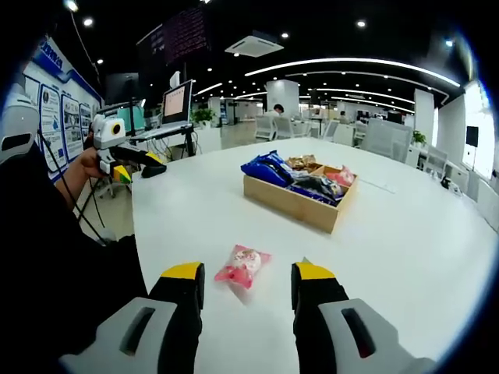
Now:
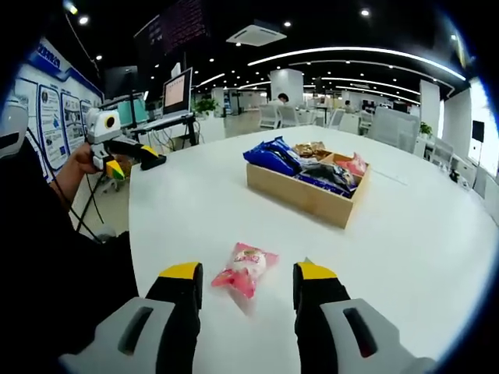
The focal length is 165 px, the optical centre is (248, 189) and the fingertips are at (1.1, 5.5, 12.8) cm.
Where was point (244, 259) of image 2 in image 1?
[242, 257]
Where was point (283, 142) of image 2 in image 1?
[277, 155]
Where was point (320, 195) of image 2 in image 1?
[309, 204]
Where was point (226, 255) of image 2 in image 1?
[226, 255]
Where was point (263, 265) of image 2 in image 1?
[259, 262]
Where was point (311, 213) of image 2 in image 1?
[301, 220]
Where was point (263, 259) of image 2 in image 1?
[259, 258]
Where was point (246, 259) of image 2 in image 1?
[244, 258]
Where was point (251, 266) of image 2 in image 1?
[248, 262]
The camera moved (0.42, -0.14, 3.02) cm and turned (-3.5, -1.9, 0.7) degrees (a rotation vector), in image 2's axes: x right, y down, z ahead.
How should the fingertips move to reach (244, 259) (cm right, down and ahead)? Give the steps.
Match in image 1: (242, 257)
Lens distortion: too large to triangulate
Estimated depth: about 15.3 cm
Right of the camera: about -0.4 cm
Down from the camera: about 6.9 cm
Offset = (right, down, depth) - fingertips = (-0.4, 6.9, 15.3) - (1.1, 5.5, 12.8) = (-1.5, 1.4, 2.5) cm
Would closing now pinch that exact spot? no
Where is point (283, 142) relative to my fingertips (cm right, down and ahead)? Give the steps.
Match in image 1: (277, 155)
Lens distortion: small
With the camera's turn undone = (277, 155) rotated by (3.5, 1.9, -0.7) degrees = (283, 144)
Parallax in y = 144 - 142 = 2 px, too small to triangulate
Estimated depth: about 33.2 cm
Right of the camera: about 7.4 cm
Down from the camera: about -10.0 cm
Offset = (right, down, depth) - fingertips = (7.4, -10.0, 33.2) - (1.1, 5.5, 12.8) = (6.3, -15.5, 20.4) cm
Would closing now pinch that exact spot? no
